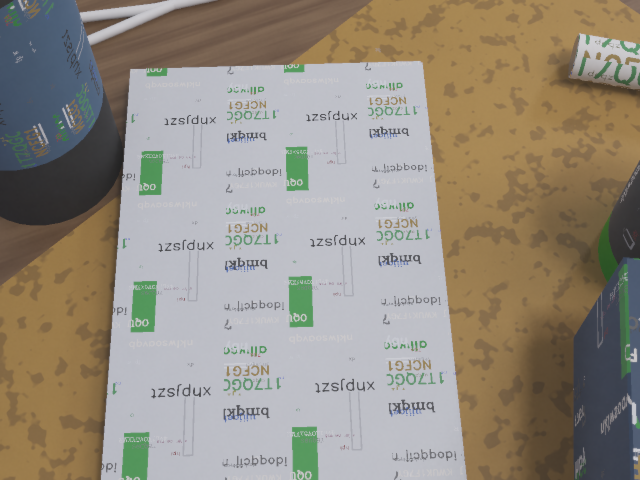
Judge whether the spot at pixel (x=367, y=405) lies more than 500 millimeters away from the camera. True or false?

false

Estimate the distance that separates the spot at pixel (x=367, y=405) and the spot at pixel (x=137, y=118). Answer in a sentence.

The segment joining the spot at pixel (x=367, y=405) and the spot at pixel (x=137, y=118) has a length of 146 millimeters.

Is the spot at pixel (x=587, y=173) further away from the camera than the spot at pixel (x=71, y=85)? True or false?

true

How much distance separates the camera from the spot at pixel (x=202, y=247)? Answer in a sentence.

The spot at pixel (x=202, y=247) has a depth from the camera of 350 millimeters.

